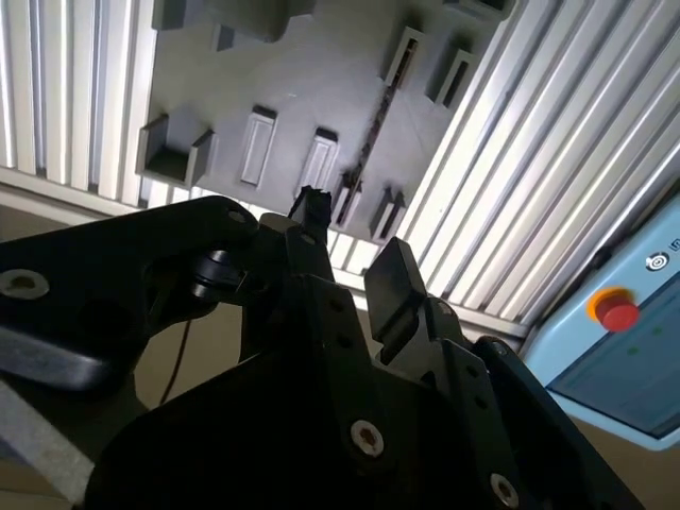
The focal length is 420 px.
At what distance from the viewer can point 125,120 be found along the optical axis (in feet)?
1.016

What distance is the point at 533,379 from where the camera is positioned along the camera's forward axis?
0.106 metres

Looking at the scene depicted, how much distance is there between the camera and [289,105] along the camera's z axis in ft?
0.970

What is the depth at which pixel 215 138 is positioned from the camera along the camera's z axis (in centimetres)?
30.8

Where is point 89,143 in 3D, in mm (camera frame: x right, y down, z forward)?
(-190, -84, 319)

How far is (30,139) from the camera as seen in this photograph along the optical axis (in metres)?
0.318

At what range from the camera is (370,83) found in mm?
288

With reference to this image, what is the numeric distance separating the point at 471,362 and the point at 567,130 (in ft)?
0.933

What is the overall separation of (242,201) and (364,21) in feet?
0.517

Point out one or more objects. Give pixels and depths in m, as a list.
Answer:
- strip (372, 128): 0.302 m
- tray (299, 74): 0.285 m
- blue control box (627, 362): 0.390 m

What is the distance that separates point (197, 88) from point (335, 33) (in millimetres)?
102

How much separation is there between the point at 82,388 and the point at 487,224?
33.8 cm

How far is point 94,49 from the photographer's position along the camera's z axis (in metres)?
0.284

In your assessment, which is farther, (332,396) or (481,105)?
(481,105)

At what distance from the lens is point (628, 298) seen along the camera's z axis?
1.122 ft

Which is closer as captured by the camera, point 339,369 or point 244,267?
point 339,369

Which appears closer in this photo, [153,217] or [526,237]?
[153,217]

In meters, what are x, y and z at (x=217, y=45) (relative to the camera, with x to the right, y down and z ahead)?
(-0.071, -0.122, 0.244)
